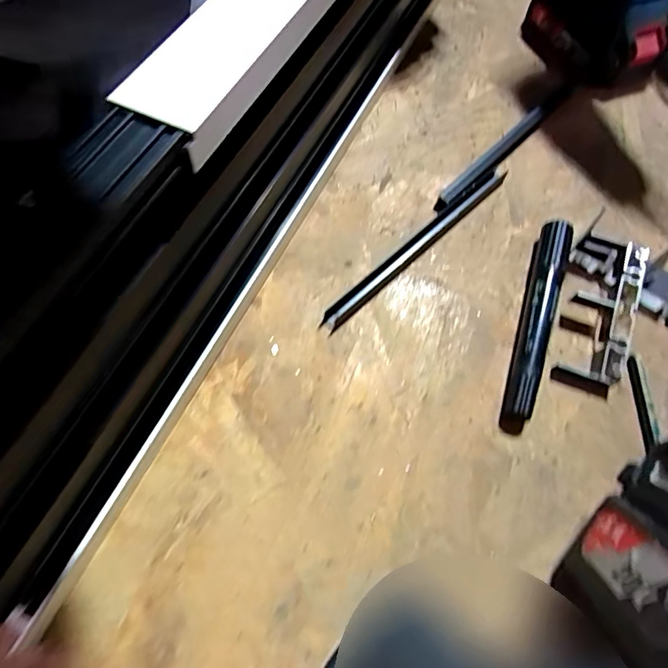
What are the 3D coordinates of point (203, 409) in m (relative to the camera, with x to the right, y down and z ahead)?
(-0.072, 0.042, 0.266)

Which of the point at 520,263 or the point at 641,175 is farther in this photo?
the point at 641,175

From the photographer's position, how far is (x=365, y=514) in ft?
0.809

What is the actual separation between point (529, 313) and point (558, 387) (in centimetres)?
4.7

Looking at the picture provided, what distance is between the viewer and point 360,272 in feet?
1.024

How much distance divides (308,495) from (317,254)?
155mm

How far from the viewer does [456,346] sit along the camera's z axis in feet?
0.961

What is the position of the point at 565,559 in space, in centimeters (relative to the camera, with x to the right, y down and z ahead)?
(11.1, 10.8, 23.0)

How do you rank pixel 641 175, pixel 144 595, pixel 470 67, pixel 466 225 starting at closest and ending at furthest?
pixel 144 595 → pixel 466 225 → pixel 641 175 → pixel 470 67

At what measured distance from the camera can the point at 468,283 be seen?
1.039 ft

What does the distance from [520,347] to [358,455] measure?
117 mm

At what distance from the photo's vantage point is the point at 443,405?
0.276 meters

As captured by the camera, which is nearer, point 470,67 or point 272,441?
point 272,441

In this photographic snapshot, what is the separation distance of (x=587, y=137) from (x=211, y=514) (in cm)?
40.2

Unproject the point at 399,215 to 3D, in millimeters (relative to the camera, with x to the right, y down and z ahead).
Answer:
(47, -84, 340)

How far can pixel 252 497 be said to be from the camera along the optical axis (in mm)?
247

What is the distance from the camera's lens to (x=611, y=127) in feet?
1.333

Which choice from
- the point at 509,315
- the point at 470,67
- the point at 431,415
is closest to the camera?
the point at 431,415

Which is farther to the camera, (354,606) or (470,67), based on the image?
(470,67)

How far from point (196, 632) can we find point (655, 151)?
475mm

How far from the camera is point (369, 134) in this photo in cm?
37.1

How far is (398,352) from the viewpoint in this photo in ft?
0.949

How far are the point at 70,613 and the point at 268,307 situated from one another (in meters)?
0.183
